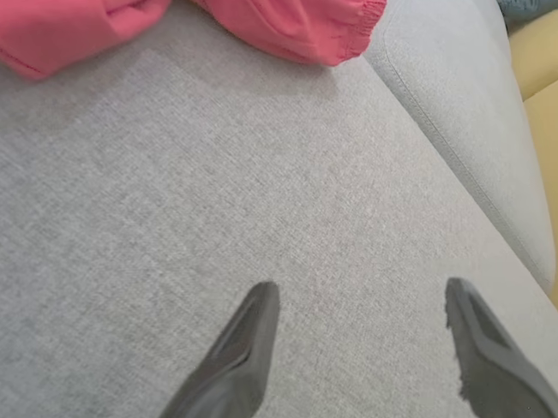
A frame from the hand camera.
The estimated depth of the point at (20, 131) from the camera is 149mm.
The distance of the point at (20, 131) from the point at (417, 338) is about 196mm.
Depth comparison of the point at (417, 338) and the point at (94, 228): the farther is the point at (417, 338).
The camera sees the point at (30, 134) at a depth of 151mm.
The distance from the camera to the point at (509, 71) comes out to 1214mm.
